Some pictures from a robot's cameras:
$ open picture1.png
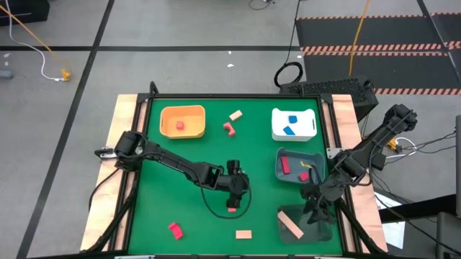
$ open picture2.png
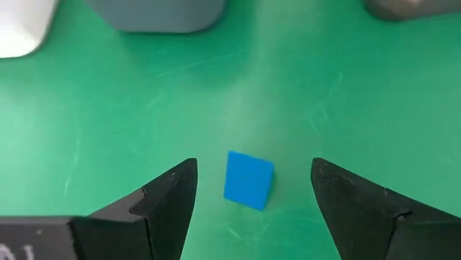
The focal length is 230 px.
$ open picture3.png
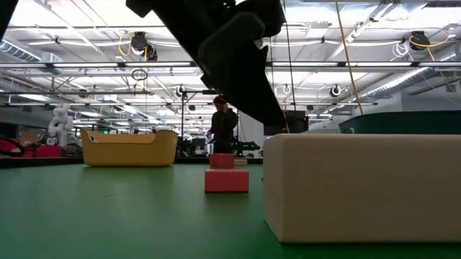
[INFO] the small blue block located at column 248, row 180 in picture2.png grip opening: 0.031 meters.
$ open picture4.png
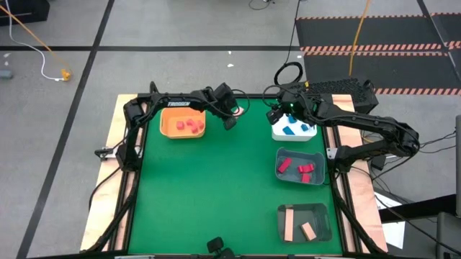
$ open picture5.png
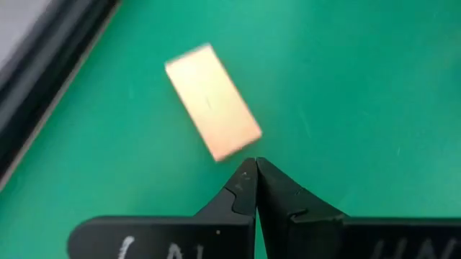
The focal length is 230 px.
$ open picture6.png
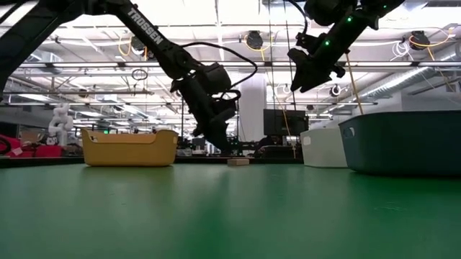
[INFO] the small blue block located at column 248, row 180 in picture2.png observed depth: 0.152 meters.
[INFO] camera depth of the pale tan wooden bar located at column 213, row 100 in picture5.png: 0.130 meters.
